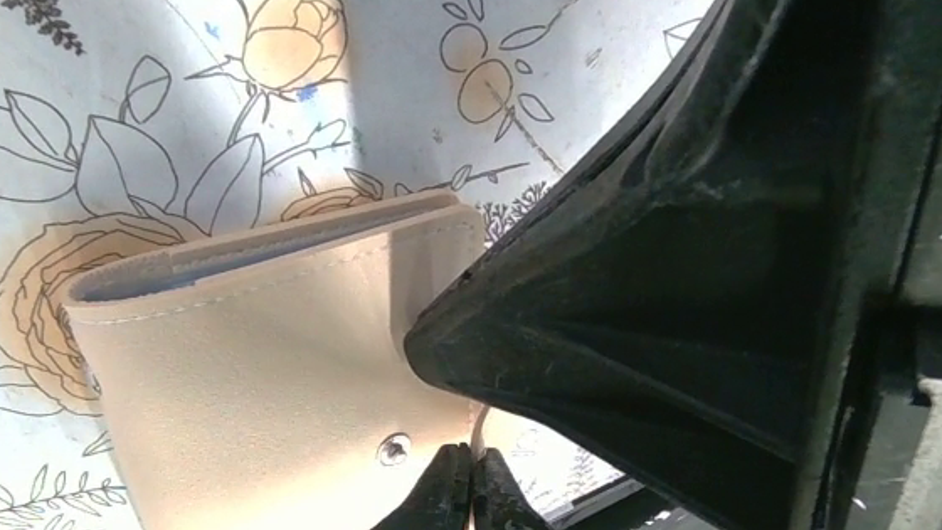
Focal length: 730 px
[request] My fingers vs the tan card holder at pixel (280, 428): how far apart, left to right? Roughly is fine.
[reply] left 0.04m
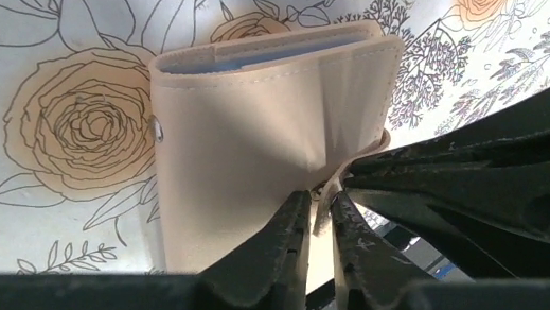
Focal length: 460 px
[request] My fingers vs the card holder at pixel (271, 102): how far apart, left to right? Roughly is fine.
[reply] left 0.01m
